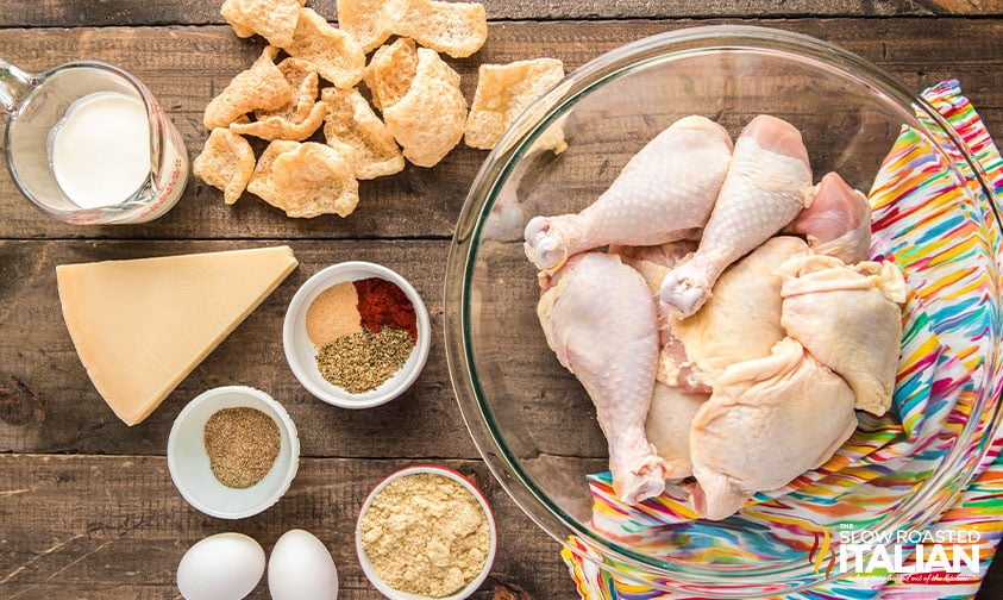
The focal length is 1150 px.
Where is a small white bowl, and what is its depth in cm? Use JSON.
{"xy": [308, 350], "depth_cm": 72.2}
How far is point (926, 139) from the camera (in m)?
0.639
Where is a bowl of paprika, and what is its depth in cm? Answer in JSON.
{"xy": [356, 335], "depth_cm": 71.6}
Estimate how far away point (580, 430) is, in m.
0.679
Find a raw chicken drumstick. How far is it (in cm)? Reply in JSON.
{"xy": [610, 360], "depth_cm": 61.6}
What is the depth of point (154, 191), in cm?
69.5
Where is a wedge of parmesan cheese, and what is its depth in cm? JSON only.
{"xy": [161, 316], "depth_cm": 72.7}
